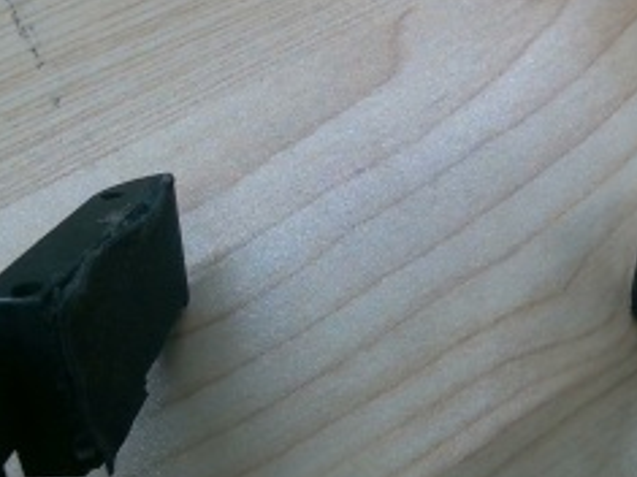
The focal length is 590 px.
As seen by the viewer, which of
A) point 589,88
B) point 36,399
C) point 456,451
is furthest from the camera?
point 589,88

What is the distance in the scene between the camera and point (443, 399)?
0.302 feet

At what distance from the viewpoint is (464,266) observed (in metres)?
0.101

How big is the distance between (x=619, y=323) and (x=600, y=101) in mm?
46

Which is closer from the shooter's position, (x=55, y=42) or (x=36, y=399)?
(x=36, y=399)

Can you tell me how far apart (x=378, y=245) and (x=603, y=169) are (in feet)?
0.149

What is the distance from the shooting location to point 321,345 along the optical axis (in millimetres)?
97

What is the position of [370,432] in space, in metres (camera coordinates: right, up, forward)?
(0.008, -0.030, 0.091)

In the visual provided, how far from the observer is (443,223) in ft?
0.341

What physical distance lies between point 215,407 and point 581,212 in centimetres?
7.2

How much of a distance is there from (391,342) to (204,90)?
0.062 meters

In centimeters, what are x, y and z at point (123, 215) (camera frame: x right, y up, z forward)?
(-2.5, 0.3, 7.8)

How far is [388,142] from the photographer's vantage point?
0.366 feet

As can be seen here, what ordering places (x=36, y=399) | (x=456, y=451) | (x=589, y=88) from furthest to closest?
(x=589, y=88) → (x=456, y=451) → (x=36, y=399)

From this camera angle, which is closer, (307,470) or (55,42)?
(307,470)

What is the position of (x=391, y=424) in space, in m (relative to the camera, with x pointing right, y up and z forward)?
(0.012, -0.029, 0.091)

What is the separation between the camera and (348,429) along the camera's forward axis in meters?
0.091

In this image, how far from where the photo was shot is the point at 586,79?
0.375 ft

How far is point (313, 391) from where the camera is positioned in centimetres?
9.4

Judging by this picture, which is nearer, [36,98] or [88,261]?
[88,261]

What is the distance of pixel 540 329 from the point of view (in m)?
0.095

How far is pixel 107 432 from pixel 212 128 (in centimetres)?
6.3

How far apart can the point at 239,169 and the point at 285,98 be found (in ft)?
0.059
